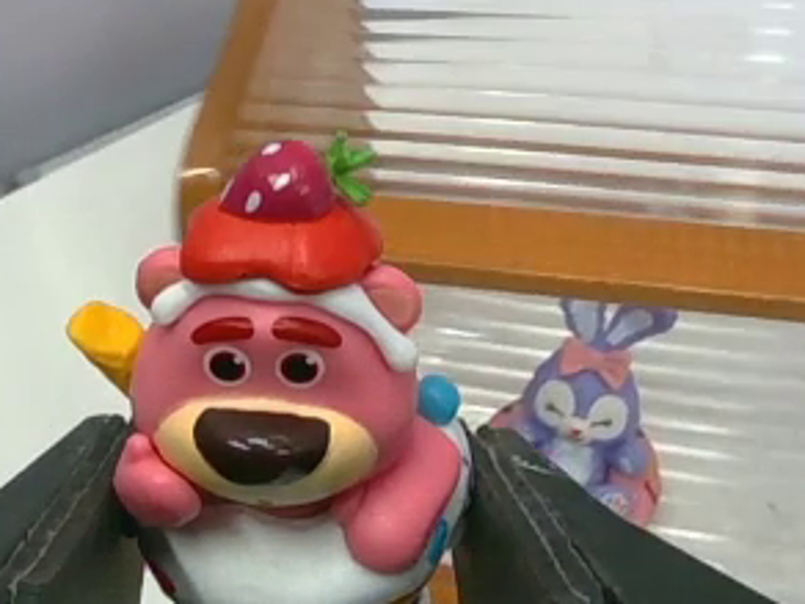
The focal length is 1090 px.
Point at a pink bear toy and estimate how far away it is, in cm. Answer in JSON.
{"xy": [288, 481], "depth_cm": 10.6}
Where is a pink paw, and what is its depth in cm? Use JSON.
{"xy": [158, 495], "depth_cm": 11.0}
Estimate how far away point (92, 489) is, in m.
0.114
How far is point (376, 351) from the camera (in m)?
0.108
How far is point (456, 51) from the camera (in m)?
0.302
